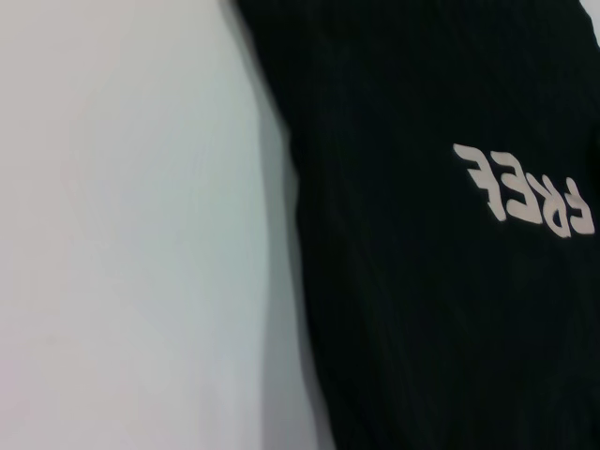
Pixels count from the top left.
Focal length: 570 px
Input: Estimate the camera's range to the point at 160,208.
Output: 21.9 centimetres
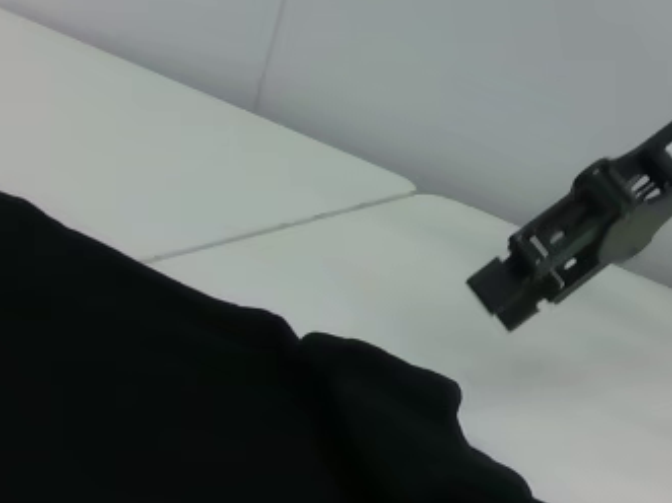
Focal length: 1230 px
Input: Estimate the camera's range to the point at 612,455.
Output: 57.6 centimetres
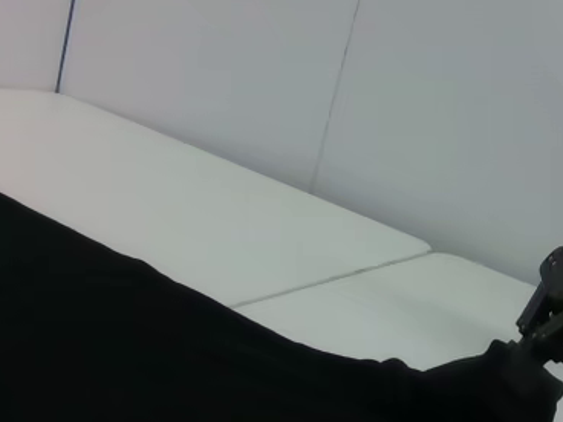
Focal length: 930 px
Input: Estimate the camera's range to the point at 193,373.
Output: 52.2 centimetres
